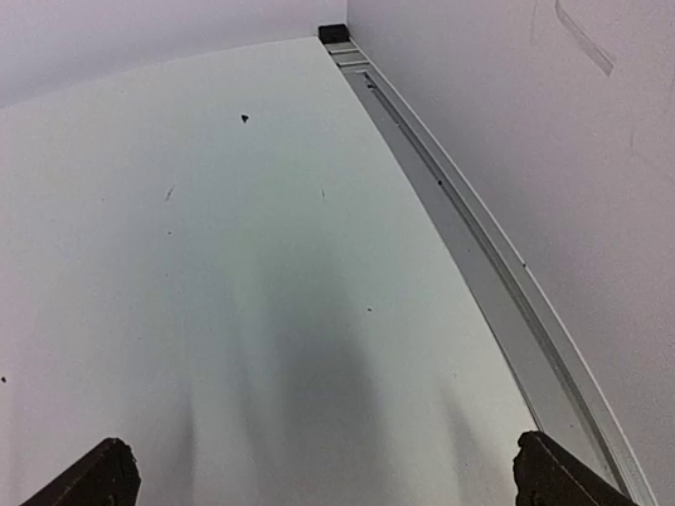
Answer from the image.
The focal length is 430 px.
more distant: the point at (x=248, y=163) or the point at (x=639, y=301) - the point at (x=248, y=163)
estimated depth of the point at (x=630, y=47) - 12.5 centimeters
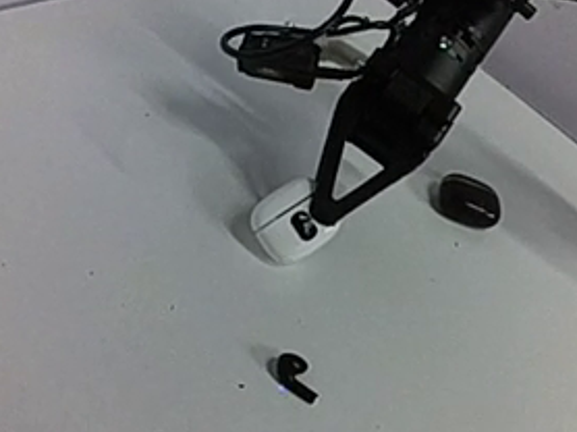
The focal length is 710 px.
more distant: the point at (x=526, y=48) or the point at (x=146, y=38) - the point at (x=526, y=48)
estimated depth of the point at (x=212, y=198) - 47.7 centimeters
